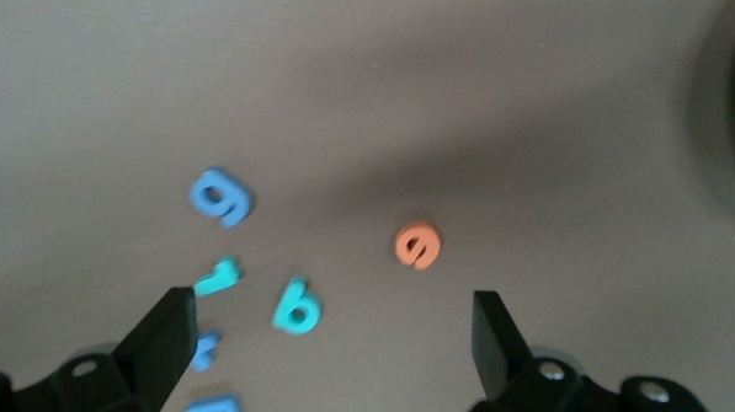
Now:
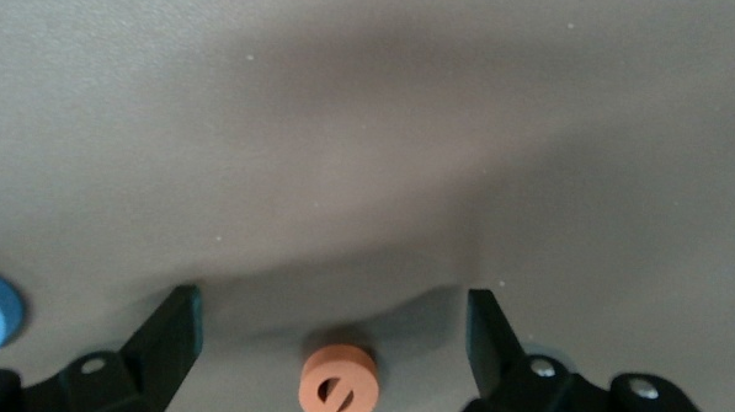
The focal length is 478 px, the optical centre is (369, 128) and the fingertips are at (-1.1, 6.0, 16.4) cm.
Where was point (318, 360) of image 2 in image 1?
[406, 228]
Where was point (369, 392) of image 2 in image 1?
[435, 247]
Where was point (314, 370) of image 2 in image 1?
[404, 233]
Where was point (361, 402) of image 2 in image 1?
[430, 252]
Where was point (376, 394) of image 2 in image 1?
[438, 247]
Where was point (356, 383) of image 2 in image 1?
[427, 240]
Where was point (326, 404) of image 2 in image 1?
[411, 252]
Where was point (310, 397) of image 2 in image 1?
[402, 248]
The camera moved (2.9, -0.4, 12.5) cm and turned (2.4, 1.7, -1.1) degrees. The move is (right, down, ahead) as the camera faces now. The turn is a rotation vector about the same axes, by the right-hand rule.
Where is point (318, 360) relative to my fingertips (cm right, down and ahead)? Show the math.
In image 1: (406, 228)
Lens distortion: small
Corrected for the turn = (406, 228) rotated by (-2.4, -1.7, 1.1) degrees = (390, 249)
Disparity in y = 249 - 360 = -111 px
Pixels from centre = 249 - 128 = 121 px
Depth = (focal length * move down - pixels from centre * move ahead) / disparity = (478 * (-0.4) - 121 * 12.5) / (-111) = (-191.2 - 1512.5) / (-111) = -1703.7 / (-111) = 15.3 cm
Right of the camera = (x - centre x) * depth / focal length = (318 - 369) * 15.3 / 478 = -1.6 cm
Down from the camera = (y - centre y) * depth / focal length = (360 - 128) * 15.3 / 478 = 7.4 cm
From the fingertips = (right, down, depth) - fingertips = (-1.6, 7.4, 15.3) - (-1.1, 6.0, 16.4) = (-0.5, 1.4, -1.1) cm
Would closing now pinch that exact spot? maybe
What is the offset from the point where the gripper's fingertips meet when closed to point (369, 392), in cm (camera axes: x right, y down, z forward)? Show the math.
In image 1: (435, 247)
Lens distortion: small
Corrected for the turn = (435, 247) rotated by (-2.4, -1.7, 1.1) degrees = (419, 269)
Disparity in y = 269 - 392 = -123 px
Pixels from centre = 269 - 128 = 141 px
Depth = (focal length * move down - pixels from centre * move ahead) / disparity = (478 * (-0.4) - 141 * 12.5) / (-123) = (-191.2 - 1762.5) / (-123) = -1953.7 / (-123) = 15.9 cm
Right of the camera = (x - centre x) * depth / focal length = (369 - 369) * 15.9 / 478 = 0.0 cm
Down from the camera = (y - centre y) * depth / focal length = (392 - 128) * 15.9 / 478 = 8.8 cm
From the fingertips = (right, down, depth) - fingertips = (0.0, 8.8, 15.9) - (-1.1, 6.0, 16.4) = (1.1, 2.8, -0.5) cm
Would closing now pinch that exact spot? no
